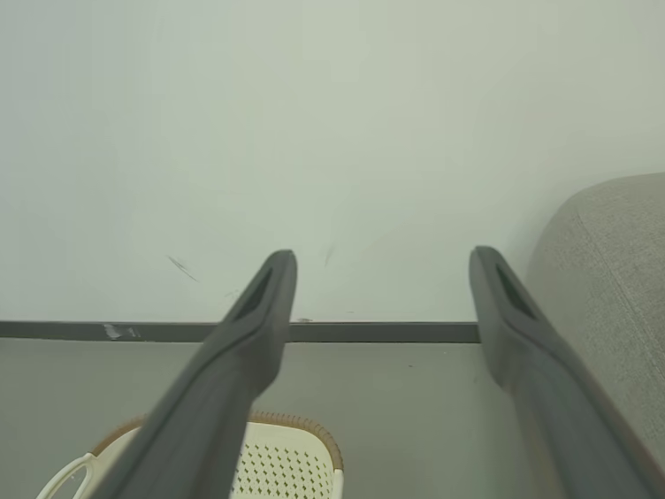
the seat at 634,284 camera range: 316 mm
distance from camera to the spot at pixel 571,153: 502 mm
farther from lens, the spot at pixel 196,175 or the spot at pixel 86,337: the spot at pixel 86,337
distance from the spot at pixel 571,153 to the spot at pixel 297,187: 350 mm
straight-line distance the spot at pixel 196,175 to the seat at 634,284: 540 mm
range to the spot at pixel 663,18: 404 mm
